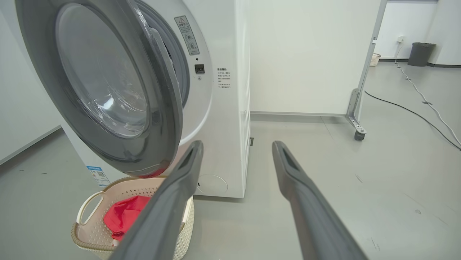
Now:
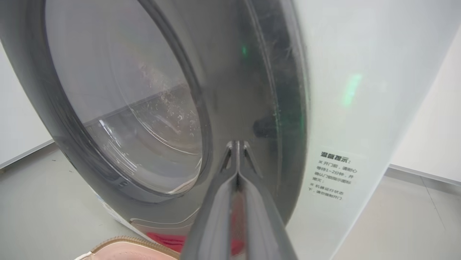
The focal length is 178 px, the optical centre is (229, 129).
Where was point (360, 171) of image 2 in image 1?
[231, 72]
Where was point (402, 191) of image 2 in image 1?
[312, 130]
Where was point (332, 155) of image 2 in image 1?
[220, 68]
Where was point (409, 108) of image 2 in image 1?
[233, 45]
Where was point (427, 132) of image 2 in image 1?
[313, 85]
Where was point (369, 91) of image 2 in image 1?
[222, 43]
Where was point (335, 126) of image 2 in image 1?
[217, 57]
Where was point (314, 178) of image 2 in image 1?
[218, 81]
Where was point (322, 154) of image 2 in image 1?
[217, 69]
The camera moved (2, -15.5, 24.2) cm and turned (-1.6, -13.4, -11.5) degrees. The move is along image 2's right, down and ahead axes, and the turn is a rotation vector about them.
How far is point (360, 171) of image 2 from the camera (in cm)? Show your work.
Match in image 1: (231, 72)
Lens distortion: small
With the camera's turn undone = (231, 72) rotated by (1.6, 13.4, 11.5) degrees = (286, 70)
Shift in y = 70 - 171 = -101 px
Pixels from centre = 70 - 129 = -59 px
Depth = (focal length * move down - pixels from centre * move ahead) / shift = (178 * (-15.5) - (-59) * 24.2) / (-101) = (-2759 - (-1427.8)) / (-101) = -1331.2 / (-101) = 13.2 cm
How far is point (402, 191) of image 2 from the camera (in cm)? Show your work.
Match in image 1: (312, 130)
Lens distortion: too large to triangulate
Depth by eye ≈ 71.9 cm
